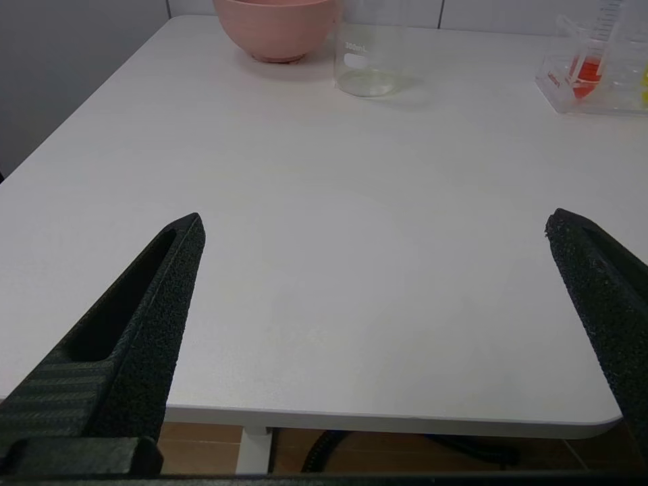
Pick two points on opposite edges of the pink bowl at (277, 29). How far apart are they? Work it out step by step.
Physical span ≈ 12.0 cm
Opposite edges: (225, 31), (329, 31)
Apparent span = 329 - 225 = 104 px
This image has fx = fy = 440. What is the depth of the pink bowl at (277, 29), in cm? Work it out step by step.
Distance = focal length * physical span / apparent span = 440 * 12.0 / 104 = 50.8 cm
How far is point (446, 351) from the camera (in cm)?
24.3
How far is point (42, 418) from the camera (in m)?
0.06
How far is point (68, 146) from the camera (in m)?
0.37
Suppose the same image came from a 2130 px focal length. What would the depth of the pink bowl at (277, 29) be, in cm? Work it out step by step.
Distance = focal length * physical span / apparent span = 2130 * 12.0 / 104 = 245.8 cm
